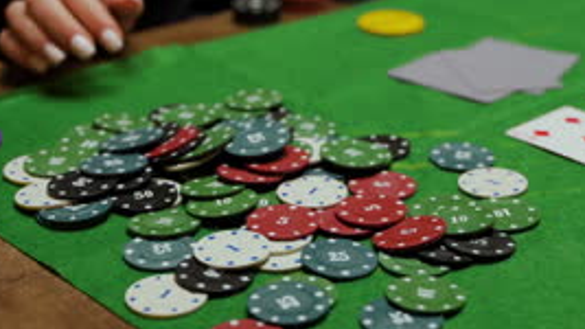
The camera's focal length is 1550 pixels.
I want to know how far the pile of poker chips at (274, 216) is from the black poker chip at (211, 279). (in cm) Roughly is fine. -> 7 cm or so.
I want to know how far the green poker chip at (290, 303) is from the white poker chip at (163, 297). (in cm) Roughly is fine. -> 6 cm or so.
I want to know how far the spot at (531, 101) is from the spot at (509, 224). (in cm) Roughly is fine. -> 19 cm or so.
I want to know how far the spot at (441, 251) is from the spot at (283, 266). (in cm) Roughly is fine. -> 8 cm or so.
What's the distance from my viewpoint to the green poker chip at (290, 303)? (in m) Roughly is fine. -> The green poker chip at (290, 303) sits about 0.73 m away.
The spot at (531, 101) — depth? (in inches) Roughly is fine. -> Depth: 38 in.
